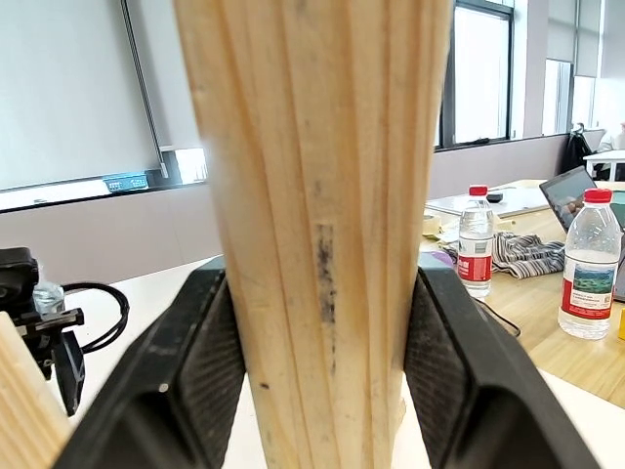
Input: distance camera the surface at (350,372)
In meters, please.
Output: about 0.073 m
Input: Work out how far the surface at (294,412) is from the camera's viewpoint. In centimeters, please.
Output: about 7.9 cm
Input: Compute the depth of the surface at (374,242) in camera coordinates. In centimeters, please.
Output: about 6.2 cm
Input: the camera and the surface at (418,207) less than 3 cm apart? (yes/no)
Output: no
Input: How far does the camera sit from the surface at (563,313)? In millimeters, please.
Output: about 464 mm
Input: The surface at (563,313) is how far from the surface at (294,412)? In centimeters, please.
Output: about 55.1 cm
